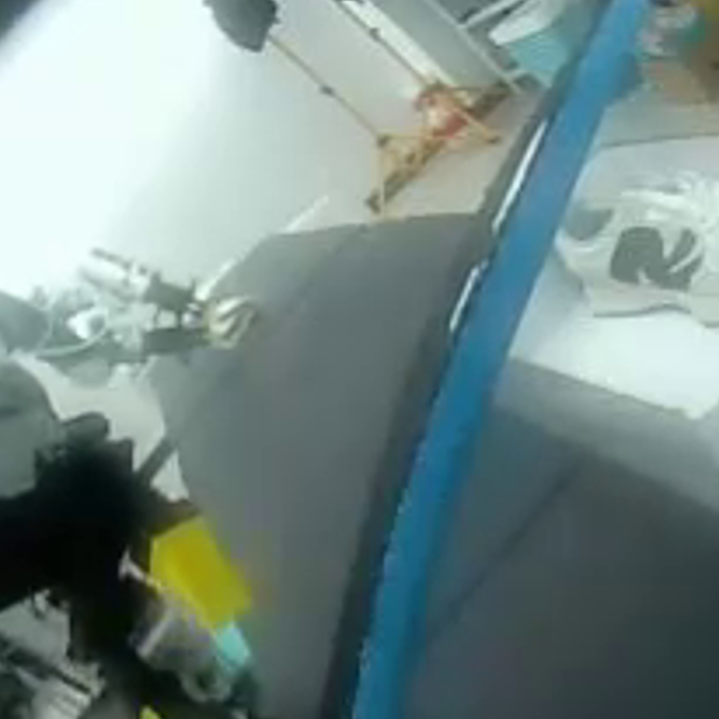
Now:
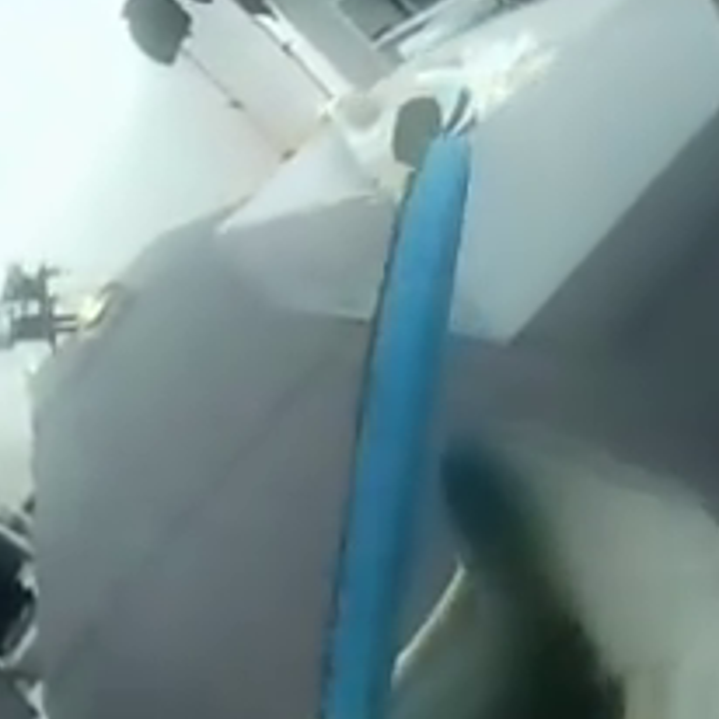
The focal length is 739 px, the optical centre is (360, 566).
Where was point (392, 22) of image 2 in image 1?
[479, 5]
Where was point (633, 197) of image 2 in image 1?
out of view
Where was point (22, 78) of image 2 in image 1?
[109, 70]
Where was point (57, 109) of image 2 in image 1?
[147, 100]
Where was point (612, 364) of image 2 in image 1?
out of view
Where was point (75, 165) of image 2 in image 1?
[168, 155]
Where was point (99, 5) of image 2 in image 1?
out of view
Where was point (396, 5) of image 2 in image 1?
out of view
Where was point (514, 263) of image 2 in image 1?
out of view
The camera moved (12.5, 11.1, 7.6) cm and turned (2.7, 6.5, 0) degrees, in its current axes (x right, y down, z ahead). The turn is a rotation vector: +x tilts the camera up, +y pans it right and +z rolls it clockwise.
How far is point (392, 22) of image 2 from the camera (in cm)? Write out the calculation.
Same point in image 1: (479, 5)
Lens distortion: too large to triangulate
Depth by eye ≈ 402.4 cm
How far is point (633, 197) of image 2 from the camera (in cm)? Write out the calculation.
Same point in image 1: out of view, so can't triangulate
Depth by eye ≈ 36.2 cm
